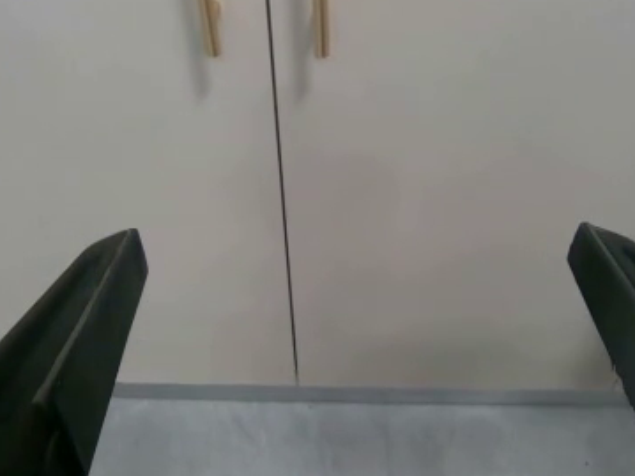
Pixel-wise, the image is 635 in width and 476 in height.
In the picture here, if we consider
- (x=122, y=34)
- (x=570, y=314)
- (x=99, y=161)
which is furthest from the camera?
(x=570, y=314)

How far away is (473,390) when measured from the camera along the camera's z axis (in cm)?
74.1

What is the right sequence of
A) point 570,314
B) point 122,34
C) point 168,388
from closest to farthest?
1. point 122,34
2. point 570,314
3. point 168,388

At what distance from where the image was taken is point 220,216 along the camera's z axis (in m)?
0.575

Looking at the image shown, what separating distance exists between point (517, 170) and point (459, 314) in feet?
0.633

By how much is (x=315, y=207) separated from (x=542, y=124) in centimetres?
21.5

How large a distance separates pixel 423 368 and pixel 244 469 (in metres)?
0.285

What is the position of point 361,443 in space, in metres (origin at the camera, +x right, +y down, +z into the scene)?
(0.061, 0.292, 0.805)

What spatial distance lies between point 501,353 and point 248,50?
0.459 meters

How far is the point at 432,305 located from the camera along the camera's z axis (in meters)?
0.645

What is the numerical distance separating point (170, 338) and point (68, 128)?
286 mm

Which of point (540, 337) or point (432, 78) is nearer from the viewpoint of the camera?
point (432, 78)

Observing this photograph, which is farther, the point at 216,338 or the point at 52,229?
the point at 216,338

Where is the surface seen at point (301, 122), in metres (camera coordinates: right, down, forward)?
(-0.015, -0.098, 0.506)

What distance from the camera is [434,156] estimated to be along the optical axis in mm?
523

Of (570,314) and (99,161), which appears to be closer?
(99,161)

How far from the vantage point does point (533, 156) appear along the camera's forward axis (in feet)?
1.705

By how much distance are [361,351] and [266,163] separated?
0.282 metres

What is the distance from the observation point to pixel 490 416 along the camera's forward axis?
835mm

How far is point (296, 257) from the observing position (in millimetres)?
606

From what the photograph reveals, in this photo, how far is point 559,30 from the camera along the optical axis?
0.450m

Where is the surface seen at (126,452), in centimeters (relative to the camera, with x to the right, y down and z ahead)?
(-27.1, 30.3, 79.8)

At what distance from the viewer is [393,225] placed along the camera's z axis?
57.5cm
